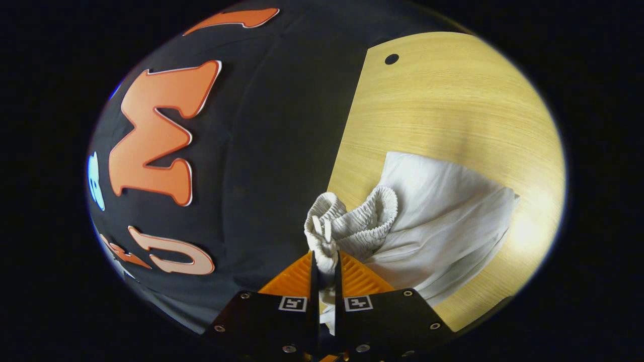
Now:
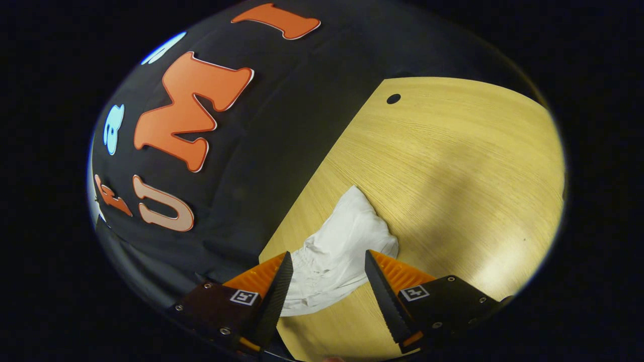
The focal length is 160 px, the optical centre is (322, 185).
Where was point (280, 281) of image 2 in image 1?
on the gripper
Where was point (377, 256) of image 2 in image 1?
moved
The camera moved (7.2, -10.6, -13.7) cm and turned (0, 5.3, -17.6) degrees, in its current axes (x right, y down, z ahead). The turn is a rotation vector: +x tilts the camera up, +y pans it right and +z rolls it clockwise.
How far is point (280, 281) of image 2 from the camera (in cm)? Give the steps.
Same point in image 1: it moves with the camera, so can't triangulate
Depth ≈ 9.2 cm
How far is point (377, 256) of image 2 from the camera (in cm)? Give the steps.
Same point in image 1: it moved, so can't triangulate
Depth ≈ 12.1 cm
